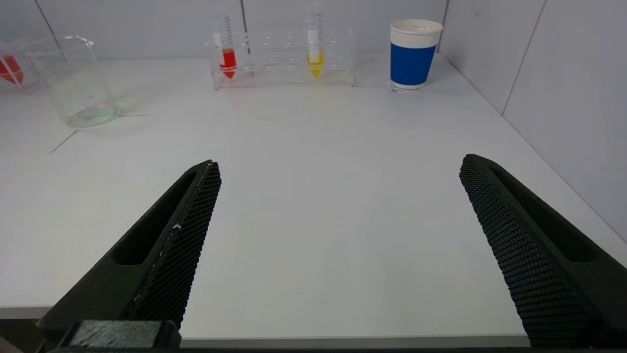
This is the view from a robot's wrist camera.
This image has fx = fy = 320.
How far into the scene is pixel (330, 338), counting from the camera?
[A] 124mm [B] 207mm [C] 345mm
[B]
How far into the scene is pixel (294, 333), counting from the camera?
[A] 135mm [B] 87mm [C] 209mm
[C]
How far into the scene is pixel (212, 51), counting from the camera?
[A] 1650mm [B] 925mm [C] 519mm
[C]
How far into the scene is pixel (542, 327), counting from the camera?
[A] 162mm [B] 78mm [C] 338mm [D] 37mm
[B]
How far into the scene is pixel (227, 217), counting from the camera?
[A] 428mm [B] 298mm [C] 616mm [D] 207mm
[B]
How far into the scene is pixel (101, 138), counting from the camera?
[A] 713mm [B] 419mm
[B]
